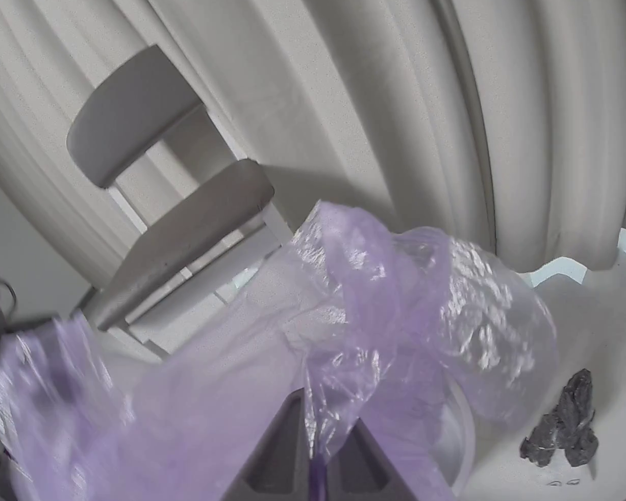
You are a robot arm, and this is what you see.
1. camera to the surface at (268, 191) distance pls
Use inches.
About 14.1 in.
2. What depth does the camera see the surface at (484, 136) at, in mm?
About 354 mm.
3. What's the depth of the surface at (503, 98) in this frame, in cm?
About 28.6 cm.
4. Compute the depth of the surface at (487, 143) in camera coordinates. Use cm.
About 35.3 cm.
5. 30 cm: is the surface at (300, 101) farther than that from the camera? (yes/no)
Yes.
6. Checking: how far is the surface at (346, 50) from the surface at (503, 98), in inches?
About 9.4 in.
